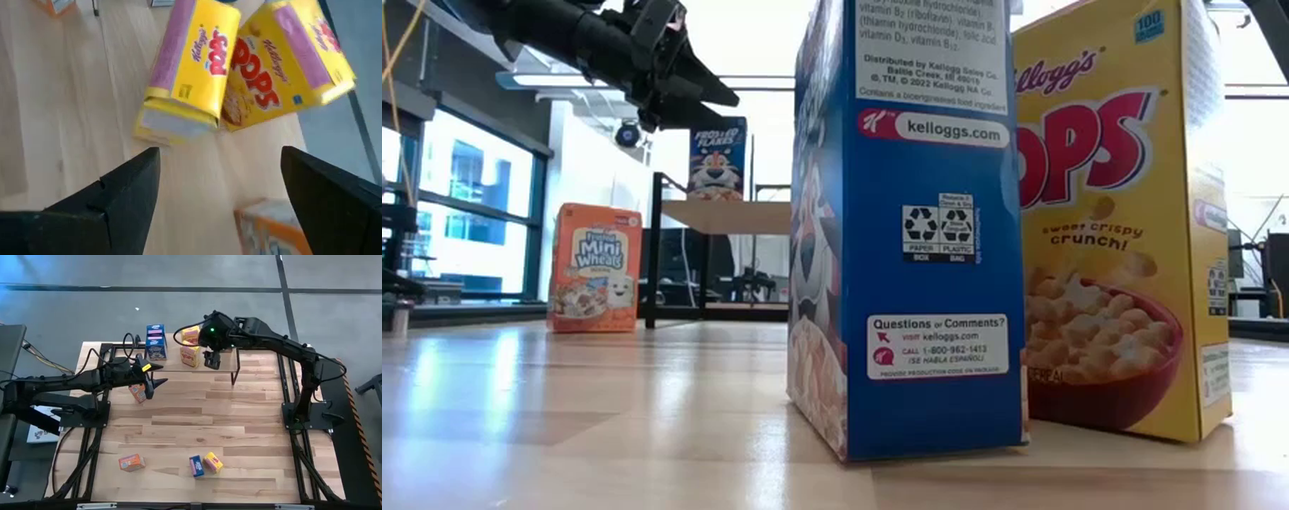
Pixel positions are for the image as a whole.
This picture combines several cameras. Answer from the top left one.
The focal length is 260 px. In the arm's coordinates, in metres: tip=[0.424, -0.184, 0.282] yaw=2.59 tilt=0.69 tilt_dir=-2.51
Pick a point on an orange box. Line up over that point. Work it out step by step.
Orange box: pixel (273, 223)
Spot straight below the gripper: (166, 171)
Gap right in the image ≈ 0.068 m
Gap up in the image ≈ -0.039 m
Image right, in the arm's axes = (cos(yaw), sin(yaw)) = (cos(2.59), sin(2.59)) = (-0.852, 0.524)
Image up, in the arm's axes = (-sin(yaw), cos(yaw)) = (-0.524, -0.852)
Move = gap right × image right + gap up × image up = 0.068 × (-0.852, 0.524) + (-0.039) × (-0.524, -0.852) = (-0.038, 0.069) m
Target = tip + move = (0.424, -0.184) + (-0.038, 0.069) = (0.386, -0.115) m
Length of the move = √((-0.038)² + 0.069²) = 0.079 m
Lined up to begin with (within 0.02 m)? 0.079 ≥ 0.02, so no
